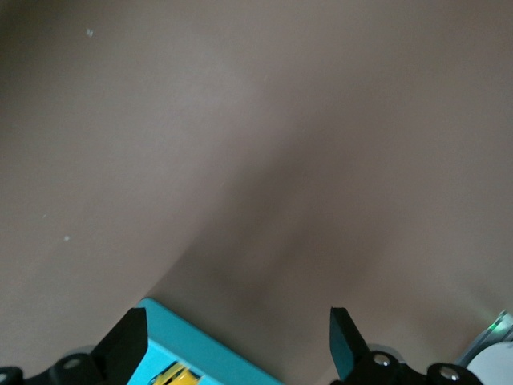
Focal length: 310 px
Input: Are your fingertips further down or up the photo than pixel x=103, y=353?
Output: Up.
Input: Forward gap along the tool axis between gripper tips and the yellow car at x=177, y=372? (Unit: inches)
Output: 11.9 inches.
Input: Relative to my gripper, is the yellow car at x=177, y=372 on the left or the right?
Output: Left.
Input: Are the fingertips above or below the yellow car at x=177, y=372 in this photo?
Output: Above.
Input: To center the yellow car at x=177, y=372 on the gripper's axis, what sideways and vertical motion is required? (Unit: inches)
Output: 4.7 inches to the left, 9.6 inches down.
